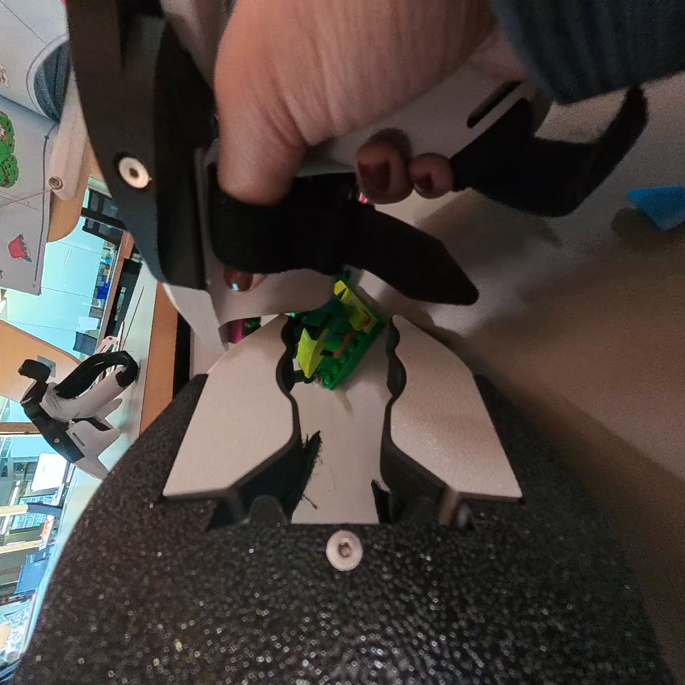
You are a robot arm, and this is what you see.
What's the depth of the point at 315,282 in this frame? Report lengths in inches.
4.5 inches
What's the depth of the point at 232,158 in this frame? Report lengths in inches.
2.8 inches
Which one's nearer, the point at 384,185 or the point at 77,410?
the point at 384,185
What depth does the camera see the point at 396,188 at? Report lengths in inches.
3.7 inches
Please report the distance between the lens and the point at 271,166. Report lengths in inches.
2.8 inches
What is the distance between the camera and the point at 190,599? Report lengths in inches.
1.7 inches
Estimate the distance that separates the point at 232,158 and the point at 315,282. Report lengths in inches.
2.0 inches
